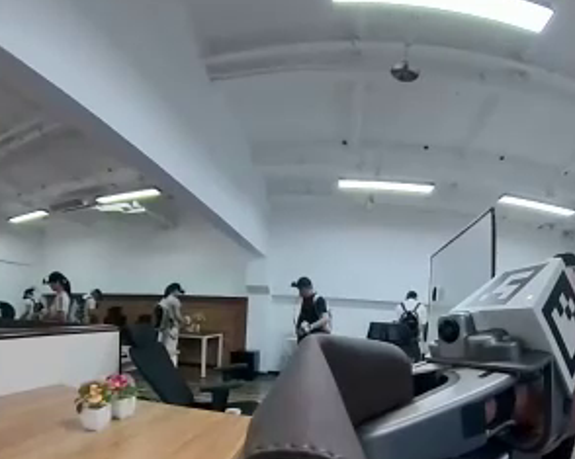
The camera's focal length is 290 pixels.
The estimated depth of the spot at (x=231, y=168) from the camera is 3.6 m.
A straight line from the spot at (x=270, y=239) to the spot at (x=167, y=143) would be 3.0 m long.
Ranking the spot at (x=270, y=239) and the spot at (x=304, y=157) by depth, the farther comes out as the spot at (x=270, y=239).
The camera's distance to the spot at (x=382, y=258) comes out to 4.8 m.
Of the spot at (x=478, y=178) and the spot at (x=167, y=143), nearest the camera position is the spot at (x=167, y=143).
